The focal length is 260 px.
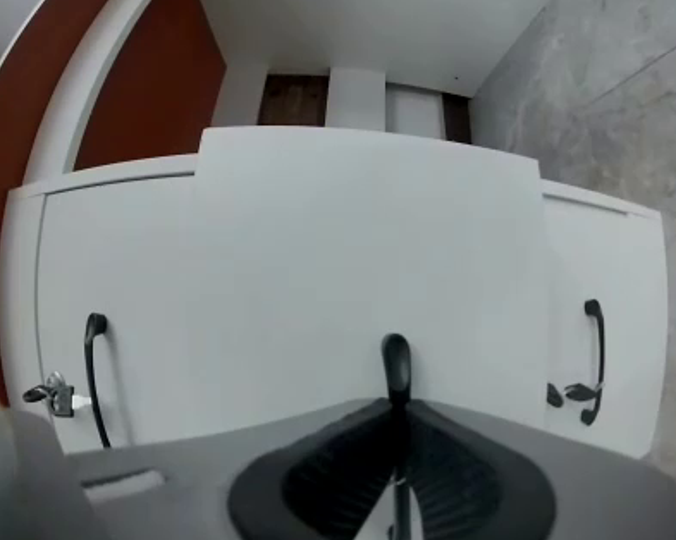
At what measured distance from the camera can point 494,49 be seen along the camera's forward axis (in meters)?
0.469

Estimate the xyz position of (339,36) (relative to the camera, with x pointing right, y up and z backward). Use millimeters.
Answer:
(-27, 577, -527)

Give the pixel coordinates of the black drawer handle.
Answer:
(394, 365)

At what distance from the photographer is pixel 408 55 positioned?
562mm

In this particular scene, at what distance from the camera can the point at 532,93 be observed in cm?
40.8

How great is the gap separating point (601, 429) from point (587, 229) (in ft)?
0.674

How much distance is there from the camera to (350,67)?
0.631 metres

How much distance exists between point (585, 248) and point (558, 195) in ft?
0.192

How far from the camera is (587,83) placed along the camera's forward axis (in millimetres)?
261

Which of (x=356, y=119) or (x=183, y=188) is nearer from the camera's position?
(x=183, y=188)

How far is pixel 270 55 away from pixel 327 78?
245 millimetres

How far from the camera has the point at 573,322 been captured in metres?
0.160

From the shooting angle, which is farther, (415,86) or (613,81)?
(415,86)

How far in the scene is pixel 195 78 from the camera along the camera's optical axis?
0.515 m

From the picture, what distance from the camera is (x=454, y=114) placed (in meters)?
0.700

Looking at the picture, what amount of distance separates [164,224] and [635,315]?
1.426ft

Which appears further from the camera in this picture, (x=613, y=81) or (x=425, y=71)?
(x=425, y=71)

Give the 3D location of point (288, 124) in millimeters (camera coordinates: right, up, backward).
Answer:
(-172, 455, -776)
